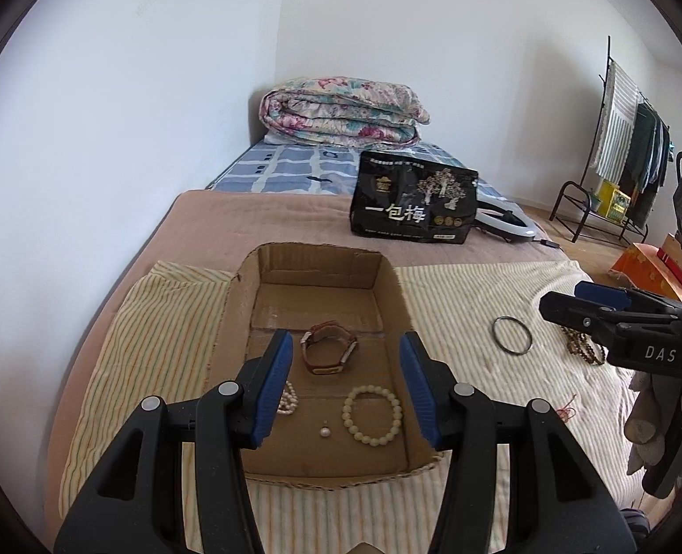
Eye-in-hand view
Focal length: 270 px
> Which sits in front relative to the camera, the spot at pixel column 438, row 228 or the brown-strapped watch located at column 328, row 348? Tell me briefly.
Should be the brown-strapped watch located at column 328, row 348.
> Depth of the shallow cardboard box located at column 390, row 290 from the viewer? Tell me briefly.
About 31 cm.
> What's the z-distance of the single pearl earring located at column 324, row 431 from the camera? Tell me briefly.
Roughly 21 cm from the viewpoint.
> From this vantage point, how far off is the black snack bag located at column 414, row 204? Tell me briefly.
That's 46 cm.
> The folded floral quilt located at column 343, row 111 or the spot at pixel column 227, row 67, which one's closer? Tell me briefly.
Closer: the spot at pixel column 227, row 67
